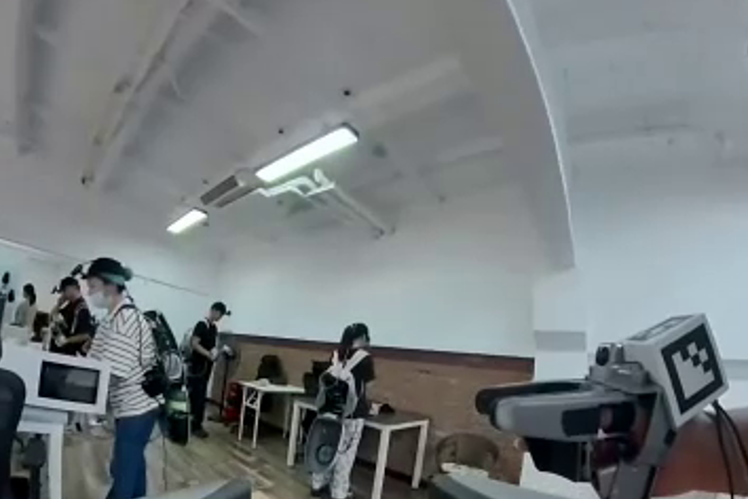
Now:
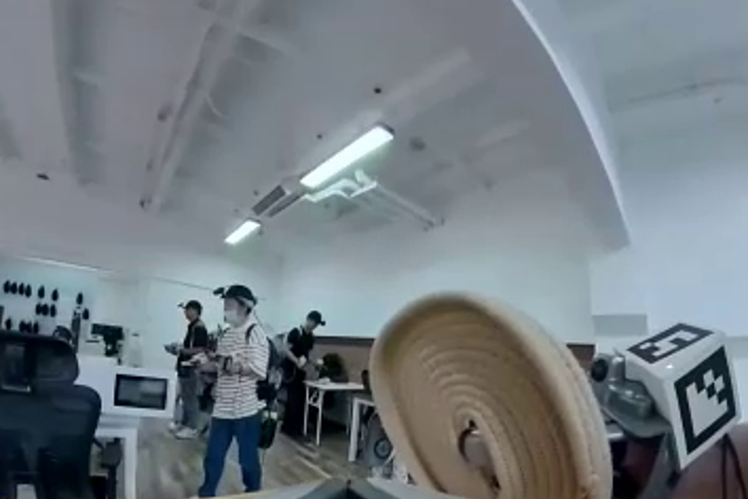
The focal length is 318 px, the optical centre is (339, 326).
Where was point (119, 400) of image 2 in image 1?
[44, 391]
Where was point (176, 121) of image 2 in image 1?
[134, 95]
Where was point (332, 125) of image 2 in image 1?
[295, 121]
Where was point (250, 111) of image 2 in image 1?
[213, 94]
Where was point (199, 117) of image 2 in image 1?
[159, 94]
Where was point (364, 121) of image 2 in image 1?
[329, 121]
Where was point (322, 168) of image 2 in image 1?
[280, 162]
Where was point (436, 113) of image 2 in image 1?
[401, 122]
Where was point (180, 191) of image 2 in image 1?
[126, 171]
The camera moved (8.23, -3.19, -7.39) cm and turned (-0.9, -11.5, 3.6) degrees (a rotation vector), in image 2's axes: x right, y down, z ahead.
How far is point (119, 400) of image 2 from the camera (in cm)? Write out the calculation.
In image 1: (44, 391)
Lens distortion: too large to triangulate
Depth by eye ~ 140.0 cm
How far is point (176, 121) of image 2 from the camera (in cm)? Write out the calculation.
In image 1: (134, 95)
Lens distortion: too large to triangulate
Depth by eye ~ 280.0 cm
